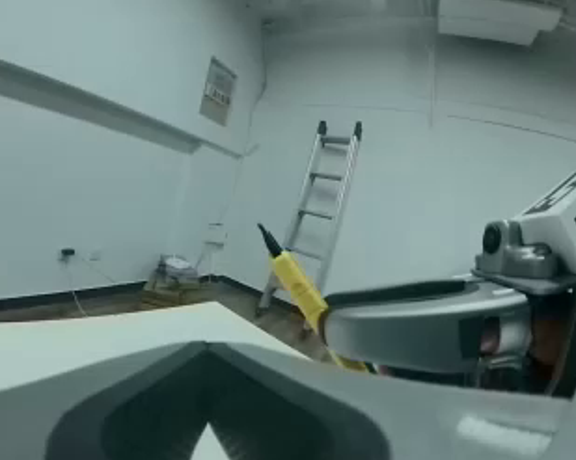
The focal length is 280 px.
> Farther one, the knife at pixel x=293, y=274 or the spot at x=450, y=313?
the knife at pixel x=293, y=274
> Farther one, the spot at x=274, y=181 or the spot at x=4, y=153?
the spot at x=274, y=181
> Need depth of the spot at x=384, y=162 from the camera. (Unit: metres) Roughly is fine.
about 2.5 m
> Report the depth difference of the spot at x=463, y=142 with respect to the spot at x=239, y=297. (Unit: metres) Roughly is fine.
about -0.5 m
